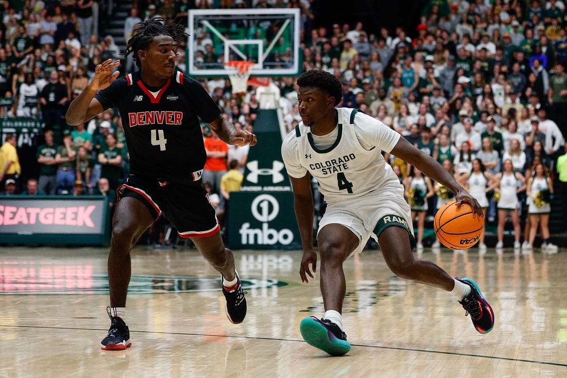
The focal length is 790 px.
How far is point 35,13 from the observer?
21453 millimetres

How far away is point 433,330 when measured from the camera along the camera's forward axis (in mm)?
5766

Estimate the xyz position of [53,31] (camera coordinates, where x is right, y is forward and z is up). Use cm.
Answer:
(-613, 2098, 420)

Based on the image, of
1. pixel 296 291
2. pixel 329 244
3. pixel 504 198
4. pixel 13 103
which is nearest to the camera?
pixel 329 244

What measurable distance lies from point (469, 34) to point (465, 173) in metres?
5.18

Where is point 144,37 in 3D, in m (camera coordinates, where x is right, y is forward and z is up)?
(-0.96, 5.43, 1.05)

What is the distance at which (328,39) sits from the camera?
67.1 ft

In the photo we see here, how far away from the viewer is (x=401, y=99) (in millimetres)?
18031

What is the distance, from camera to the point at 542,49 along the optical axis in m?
18.8

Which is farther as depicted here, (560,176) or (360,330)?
(560,176)

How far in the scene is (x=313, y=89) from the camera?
5176mm

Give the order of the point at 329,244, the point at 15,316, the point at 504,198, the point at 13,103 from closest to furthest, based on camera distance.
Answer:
1. the point at 329,244
2. the point at 15,316
3. the point at 504,198
4. the point at 13,103

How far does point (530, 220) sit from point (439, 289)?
8.11 metres

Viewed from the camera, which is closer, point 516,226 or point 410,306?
point 410,306

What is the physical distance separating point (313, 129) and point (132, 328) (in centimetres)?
203

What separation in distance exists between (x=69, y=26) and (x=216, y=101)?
5.73 m

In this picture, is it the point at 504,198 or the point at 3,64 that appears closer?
the point at 504,198

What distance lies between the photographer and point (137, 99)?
17.8 feet

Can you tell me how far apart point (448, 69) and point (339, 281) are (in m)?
14.3

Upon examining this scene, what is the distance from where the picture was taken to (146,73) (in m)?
5.46

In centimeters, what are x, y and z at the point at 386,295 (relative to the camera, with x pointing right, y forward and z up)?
(103, 791, -108)

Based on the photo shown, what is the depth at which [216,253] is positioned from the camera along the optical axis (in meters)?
5.72

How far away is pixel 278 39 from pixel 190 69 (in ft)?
5.99
